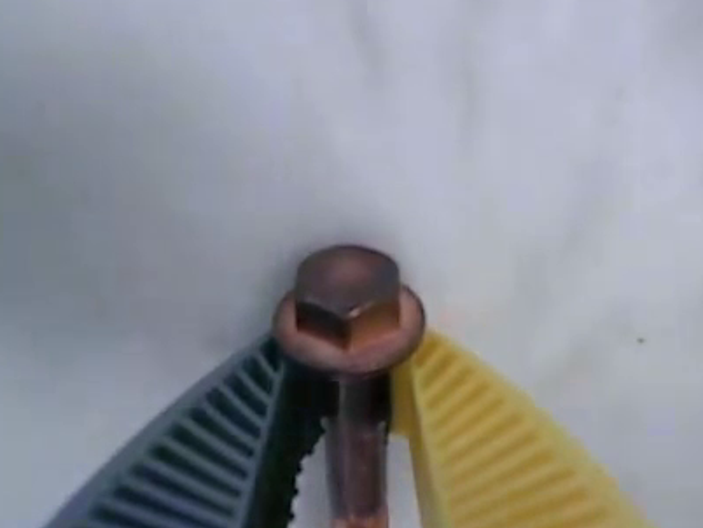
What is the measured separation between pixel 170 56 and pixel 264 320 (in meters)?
0.043

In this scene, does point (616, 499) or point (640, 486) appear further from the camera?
point (640, 486)

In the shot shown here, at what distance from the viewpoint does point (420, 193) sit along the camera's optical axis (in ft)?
0.357

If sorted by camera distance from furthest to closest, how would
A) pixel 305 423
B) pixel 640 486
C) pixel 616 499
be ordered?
pixel 640 486 > pixel 305 423 > pixel 616 499

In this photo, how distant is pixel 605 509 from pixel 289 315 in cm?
4.9

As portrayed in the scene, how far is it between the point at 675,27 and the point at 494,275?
0.139ft

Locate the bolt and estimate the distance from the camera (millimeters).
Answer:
[347, 319], 105 millimeters

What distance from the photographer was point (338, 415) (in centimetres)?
11.7

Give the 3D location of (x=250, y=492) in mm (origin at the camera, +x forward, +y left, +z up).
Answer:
(93, 11, -26)

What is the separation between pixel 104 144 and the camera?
0.107 meters

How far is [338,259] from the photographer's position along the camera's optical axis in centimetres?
11.2

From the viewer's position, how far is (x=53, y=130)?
0.107m

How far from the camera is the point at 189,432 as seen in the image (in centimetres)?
10.0

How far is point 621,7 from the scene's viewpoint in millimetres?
94

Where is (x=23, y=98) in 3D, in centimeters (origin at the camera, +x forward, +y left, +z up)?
(10.4, 4.2, 2.2)

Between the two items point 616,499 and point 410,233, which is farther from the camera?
point 410,233

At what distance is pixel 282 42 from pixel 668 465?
96 mm

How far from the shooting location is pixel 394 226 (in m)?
0.112
